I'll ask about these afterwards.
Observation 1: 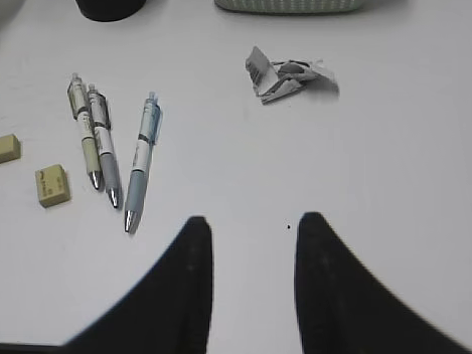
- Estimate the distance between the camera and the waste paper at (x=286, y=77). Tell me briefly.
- 42.8 cm, roughly.
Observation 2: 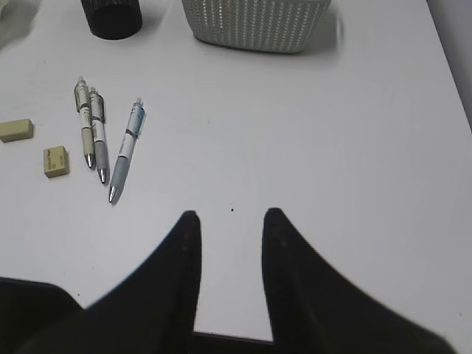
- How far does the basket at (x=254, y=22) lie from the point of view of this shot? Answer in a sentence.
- It's roughly 45.7 cm from the lens.
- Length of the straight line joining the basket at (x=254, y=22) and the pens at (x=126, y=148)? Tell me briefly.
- Roughly 22.4 cm.
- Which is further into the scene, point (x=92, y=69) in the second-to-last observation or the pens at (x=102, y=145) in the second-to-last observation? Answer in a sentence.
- Point (x=92, y=69) in the second-to-last observation is the more distant one.
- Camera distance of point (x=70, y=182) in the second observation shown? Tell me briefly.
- 37.2 cm from the camera.
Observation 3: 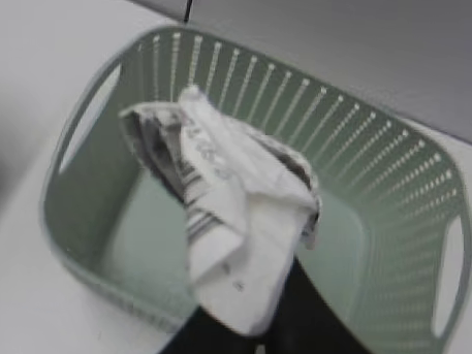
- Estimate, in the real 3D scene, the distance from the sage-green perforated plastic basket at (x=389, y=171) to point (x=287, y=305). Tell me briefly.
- Best guess: 24.7 cm.
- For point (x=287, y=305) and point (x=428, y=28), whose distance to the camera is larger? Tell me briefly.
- Looks like point (x=428, y=28).
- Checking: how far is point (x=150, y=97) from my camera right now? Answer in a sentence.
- That's 31.2 cm.
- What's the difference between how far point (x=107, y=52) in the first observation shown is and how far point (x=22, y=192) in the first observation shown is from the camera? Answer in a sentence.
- It's 8.6 cm farther away.
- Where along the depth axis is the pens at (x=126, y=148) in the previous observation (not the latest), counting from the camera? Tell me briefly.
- Close to 39.1 cm.
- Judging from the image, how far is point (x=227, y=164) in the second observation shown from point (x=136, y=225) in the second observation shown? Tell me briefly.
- Roughly 11.3 cm.
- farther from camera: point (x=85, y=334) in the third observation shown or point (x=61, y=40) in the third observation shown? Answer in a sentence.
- Point (x=61, y=40) in the third observation shown is further.
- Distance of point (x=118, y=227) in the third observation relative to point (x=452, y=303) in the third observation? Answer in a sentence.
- The distance is about 22.1 cm.
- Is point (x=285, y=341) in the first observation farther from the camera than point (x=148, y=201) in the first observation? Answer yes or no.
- no
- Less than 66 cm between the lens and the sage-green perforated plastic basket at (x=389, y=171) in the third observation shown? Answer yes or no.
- yes
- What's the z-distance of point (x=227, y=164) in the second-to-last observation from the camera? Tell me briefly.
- Roughly 39.0 cm.
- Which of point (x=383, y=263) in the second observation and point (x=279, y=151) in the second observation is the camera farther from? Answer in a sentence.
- Point (x=279, y=151) in the second observation, it's more distant.
